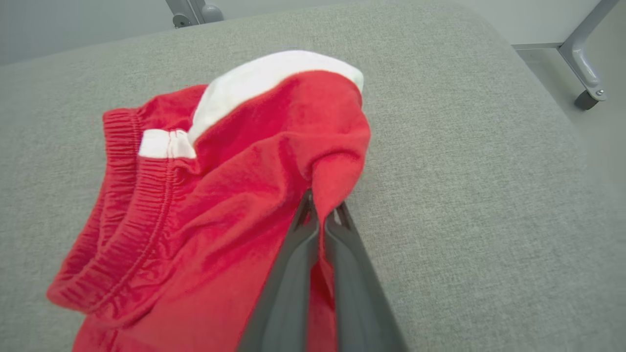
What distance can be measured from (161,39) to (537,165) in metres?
0.37

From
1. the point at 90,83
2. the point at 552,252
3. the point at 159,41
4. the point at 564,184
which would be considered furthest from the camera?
the point at 159,41

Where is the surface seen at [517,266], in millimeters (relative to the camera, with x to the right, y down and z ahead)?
(129, 57, 147)

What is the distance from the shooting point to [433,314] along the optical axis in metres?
0.14

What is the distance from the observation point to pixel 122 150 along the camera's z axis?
146 millimetres

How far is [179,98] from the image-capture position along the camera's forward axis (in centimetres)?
16.4

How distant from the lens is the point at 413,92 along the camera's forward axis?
0.21 meters

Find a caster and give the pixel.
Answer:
[586,100]

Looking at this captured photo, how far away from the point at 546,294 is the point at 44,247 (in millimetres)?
320

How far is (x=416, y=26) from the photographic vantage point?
0.844ft

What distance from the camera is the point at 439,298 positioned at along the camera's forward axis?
13.9 centimetres

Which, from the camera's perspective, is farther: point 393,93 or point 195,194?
point 393,93

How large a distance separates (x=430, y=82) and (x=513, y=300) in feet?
0.58

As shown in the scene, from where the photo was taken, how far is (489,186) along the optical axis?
170 millimetres

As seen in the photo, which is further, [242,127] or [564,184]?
[564,184]

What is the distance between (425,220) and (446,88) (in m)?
0.13

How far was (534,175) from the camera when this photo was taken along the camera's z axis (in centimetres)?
17.4

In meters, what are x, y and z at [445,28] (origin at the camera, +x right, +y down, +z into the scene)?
(0.144, -0.159, 0.253)
